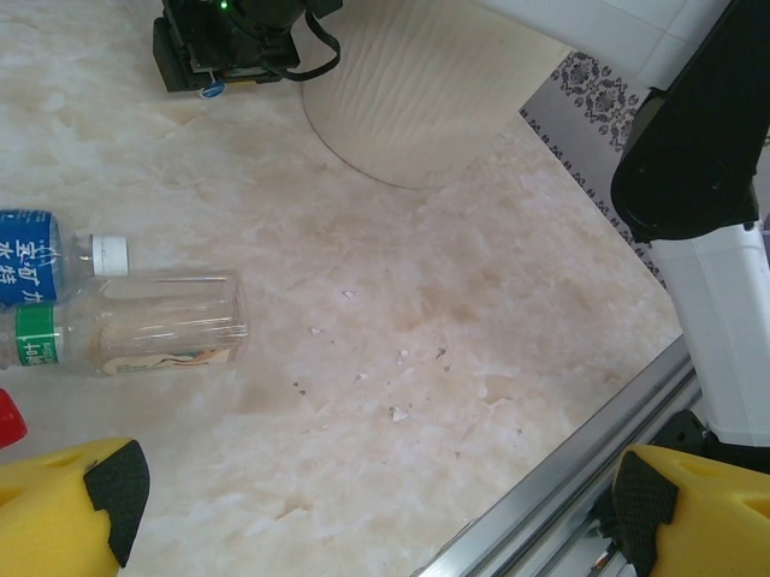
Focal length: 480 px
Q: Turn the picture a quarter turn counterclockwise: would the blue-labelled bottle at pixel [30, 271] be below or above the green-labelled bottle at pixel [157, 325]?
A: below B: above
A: A
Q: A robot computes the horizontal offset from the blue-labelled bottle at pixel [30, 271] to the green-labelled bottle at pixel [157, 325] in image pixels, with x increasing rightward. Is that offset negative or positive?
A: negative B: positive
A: B
